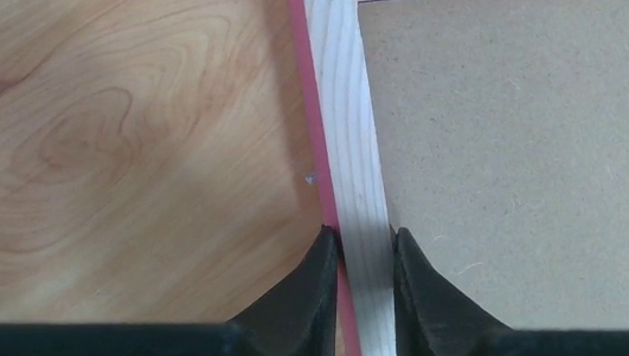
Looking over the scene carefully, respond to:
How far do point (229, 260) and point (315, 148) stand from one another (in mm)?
41

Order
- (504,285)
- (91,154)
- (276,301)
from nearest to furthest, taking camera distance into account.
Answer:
(276,301) < (91,154) < (504,285)

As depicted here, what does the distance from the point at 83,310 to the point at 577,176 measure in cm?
15.6

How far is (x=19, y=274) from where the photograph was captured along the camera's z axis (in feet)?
0.46

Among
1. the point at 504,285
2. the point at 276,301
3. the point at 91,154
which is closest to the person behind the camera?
the point at 276,301

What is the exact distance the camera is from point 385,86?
5.77 inches

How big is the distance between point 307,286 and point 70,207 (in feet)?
0.25

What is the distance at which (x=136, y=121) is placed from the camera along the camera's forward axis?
0.14 metres

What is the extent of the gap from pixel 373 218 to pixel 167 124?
0.06m

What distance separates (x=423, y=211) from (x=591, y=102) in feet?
0.23

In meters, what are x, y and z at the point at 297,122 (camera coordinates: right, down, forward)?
(-0.004, -0.016, 0.151)

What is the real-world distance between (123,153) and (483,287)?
4.53 inches

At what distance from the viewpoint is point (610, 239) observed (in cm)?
17.1

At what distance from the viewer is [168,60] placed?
0.14 meters

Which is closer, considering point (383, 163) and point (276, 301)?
point (276, 301)

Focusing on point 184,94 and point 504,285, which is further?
point 504,285

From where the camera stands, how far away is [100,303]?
146 mm

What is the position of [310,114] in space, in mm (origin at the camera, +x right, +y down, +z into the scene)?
(-1, -18, 145)

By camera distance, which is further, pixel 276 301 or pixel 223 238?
pixel 223 238

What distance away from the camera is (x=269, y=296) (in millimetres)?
95

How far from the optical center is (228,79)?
14.5cm

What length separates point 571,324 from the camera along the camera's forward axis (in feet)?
0.56

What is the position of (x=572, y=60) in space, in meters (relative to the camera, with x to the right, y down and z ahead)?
(0.085, -0.039, 0.159)
